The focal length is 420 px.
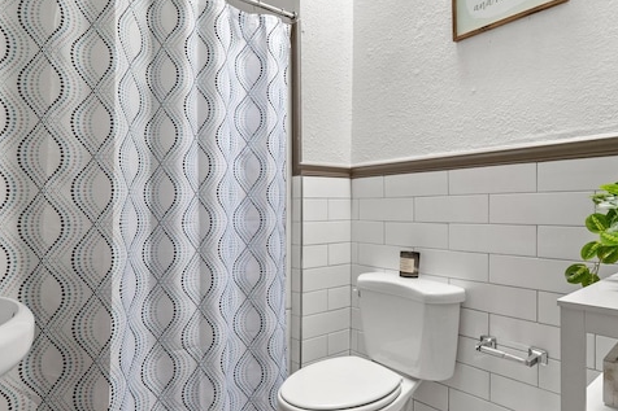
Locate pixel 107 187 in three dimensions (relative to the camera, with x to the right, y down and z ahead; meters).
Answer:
(-0.64, -0.06, 1.35)

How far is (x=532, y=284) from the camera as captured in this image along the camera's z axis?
131 cm

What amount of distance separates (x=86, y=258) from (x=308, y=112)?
3.45 feet

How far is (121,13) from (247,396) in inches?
58.1

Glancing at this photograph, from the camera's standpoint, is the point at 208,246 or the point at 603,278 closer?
the point at 603,278

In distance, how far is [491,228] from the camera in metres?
1.42

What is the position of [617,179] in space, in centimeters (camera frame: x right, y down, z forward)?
(86, -7, 111)

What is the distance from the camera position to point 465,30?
148 centimetres

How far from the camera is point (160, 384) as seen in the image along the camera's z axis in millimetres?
1491

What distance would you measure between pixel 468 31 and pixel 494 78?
21cm

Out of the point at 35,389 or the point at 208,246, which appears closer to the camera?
the point at 35,389

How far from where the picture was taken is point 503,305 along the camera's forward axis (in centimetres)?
139

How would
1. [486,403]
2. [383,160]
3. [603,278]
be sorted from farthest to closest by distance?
1. [383,160]
2. [486,403]
3. [603,278]

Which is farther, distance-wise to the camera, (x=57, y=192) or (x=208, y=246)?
(x=208, y=246)

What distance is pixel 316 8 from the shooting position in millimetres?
1863

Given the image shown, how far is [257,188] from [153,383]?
775mm

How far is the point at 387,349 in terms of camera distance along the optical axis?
1.58 meters

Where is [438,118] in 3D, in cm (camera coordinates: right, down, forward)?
(51, -34, 160)

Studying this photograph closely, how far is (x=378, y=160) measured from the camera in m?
1.86

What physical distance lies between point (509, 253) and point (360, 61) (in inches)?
43.4

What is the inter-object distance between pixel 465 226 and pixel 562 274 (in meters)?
0.35

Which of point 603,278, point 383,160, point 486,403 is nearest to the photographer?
point 603,278

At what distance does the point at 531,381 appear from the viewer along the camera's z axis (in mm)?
1318
